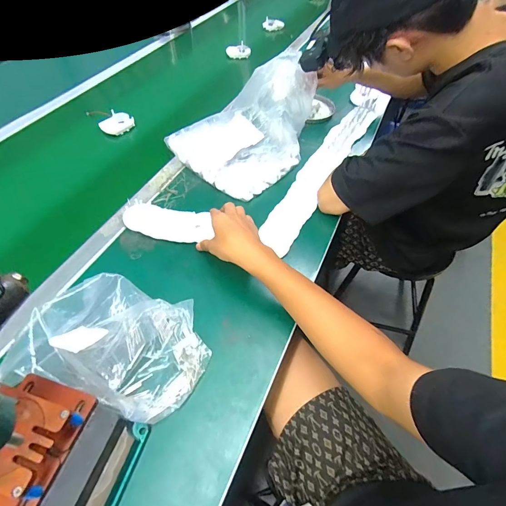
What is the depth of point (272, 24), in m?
1.185
